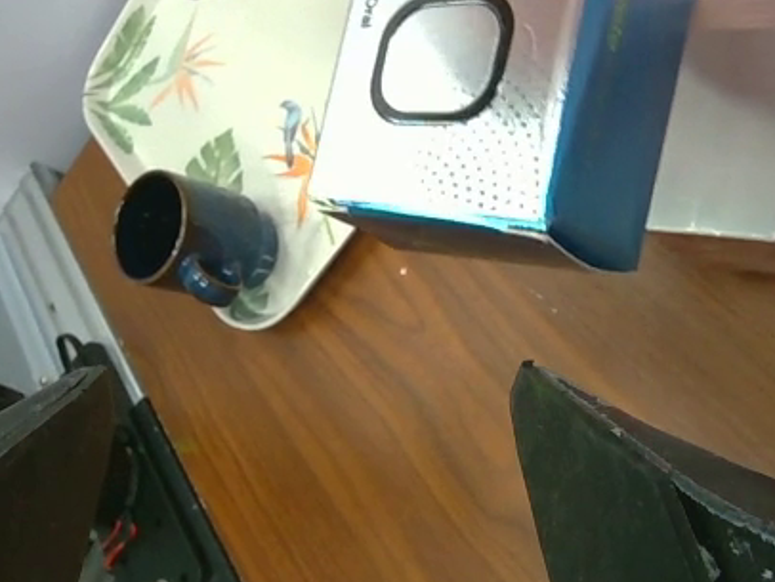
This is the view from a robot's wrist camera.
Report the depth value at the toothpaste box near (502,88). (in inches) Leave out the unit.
4.7
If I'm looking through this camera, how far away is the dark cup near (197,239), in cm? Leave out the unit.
39.5
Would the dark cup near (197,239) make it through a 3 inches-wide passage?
yes
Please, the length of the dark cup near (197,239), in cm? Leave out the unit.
9.5
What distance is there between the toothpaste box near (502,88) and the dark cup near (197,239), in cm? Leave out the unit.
29.2
